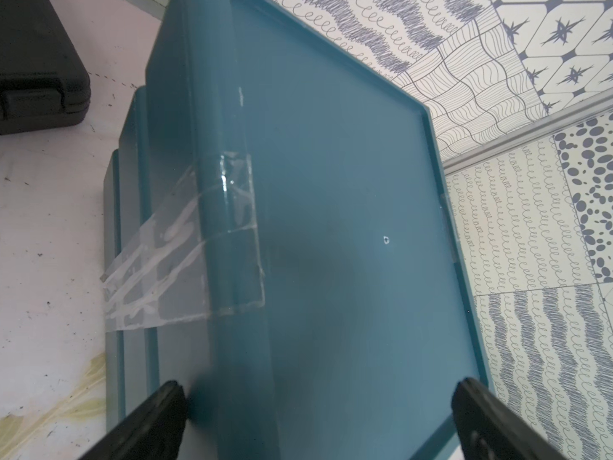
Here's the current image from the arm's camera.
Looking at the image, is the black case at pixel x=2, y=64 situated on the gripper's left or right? I'm going with left.
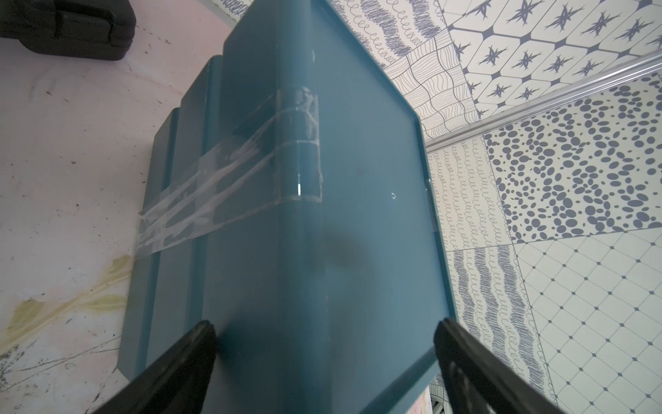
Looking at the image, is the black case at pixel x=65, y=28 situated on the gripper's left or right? I'm going with left.
